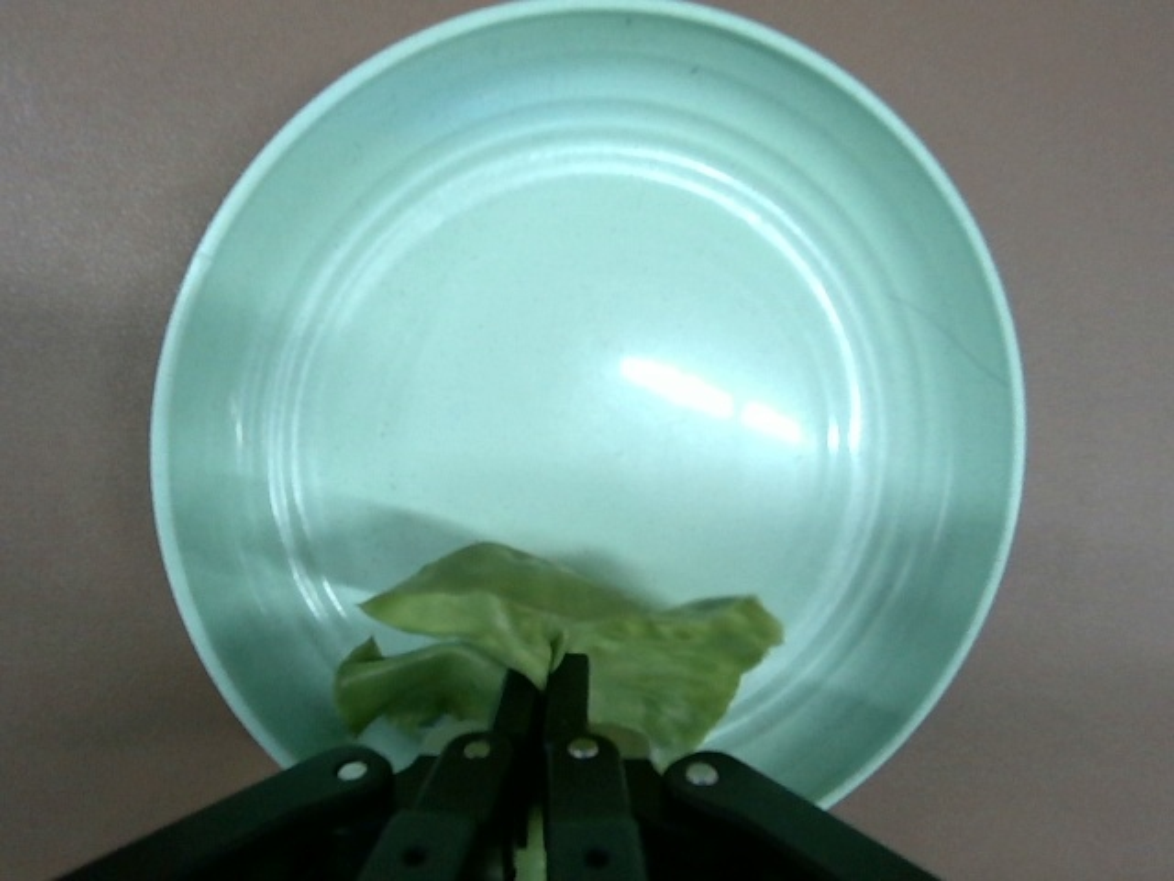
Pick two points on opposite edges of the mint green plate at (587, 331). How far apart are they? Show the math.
Physical size: about 20.3 cm
Edge pixels: (160, 359), (1025, 424)
Size in the image = sqrt((1025 - 160)^2 + (424 - 359)^2) = 867 px
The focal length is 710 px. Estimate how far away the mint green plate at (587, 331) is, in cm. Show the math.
Distance from the camera = focal length * physical size / size in the image = 710 * 20.3 / 867 = 16.6 cm
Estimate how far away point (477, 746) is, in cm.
12.0
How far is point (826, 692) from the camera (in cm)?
19.1
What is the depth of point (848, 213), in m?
0.177
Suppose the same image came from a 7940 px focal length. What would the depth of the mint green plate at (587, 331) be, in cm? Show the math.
Distance from the camera = focal length * physical size / size in the image = 7940 * 20.3 / 867 = 185.9 cm
